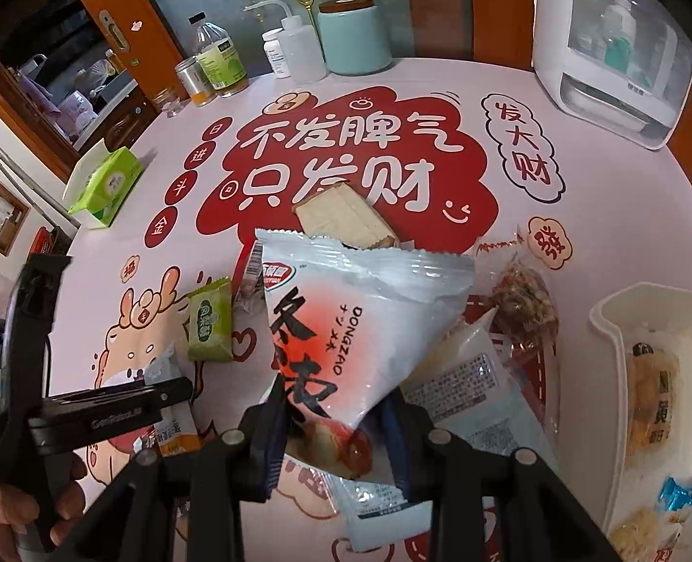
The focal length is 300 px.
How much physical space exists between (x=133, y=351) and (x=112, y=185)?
0.983 ft

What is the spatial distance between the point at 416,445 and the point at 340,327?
46 mm

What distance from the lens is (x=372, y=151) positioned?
0.305 metres

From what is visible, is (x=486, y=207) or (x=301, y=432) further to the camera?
(x=486, y=207)

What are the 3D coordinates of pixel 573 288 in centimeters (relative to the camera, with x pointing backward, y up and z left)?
(-19.8, -0.2, -19.5)

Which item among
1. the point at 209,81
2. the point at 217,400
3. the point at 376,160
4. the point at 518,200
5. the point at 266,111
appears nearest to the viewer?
the point at 217,400

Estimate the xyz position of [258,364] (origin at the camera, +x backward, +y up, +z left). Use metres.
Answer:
(-0.220, -0.065, 0.070)

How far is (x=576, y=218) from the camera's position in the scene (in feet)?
0.739

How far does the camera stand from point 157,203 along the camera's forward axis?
0.352 meters

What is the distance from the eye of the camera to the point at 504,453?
13.5 centimetres

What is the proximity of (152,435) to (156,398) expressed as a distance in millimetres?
107

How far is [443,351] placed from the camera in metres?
0.162

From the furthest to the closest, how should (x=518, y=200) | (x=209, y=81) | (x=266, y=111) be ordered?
(x=209, y=81)
(x=266, y=111)
(x=518, y=200)

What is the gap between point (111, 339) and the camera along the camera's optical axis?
26.3 cm

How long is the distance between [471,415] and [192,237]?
1.036ft

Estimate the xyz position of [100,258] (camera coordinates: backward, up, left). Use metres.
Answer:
(-0.336, 0.044, 0.373)

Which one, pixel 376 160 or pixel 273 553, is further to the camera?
pixel 376 160

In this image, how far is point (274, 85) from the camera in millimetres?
445

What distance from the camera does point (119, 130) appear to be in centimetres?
99.1

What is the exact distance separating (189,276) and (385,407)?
0.846 ft

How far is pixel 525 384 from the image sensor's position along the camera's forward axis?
0.176 metres

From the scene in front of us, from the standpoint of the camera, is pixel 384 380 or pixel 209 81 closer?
pixel 384 380

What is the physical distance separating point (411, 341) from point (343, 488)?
0.125m
